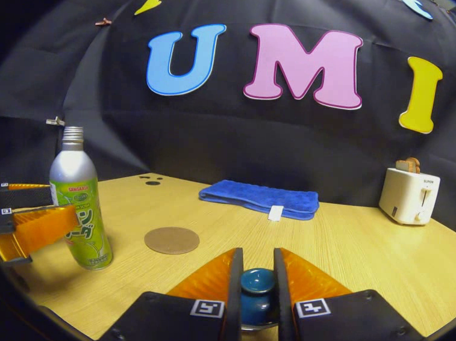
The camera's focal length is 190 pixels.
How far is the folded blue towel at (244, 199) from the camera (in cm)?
59.5
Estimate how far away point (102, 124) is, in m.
0.661
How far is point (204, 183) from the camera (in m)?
0.773
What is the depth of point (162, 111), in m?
0.670
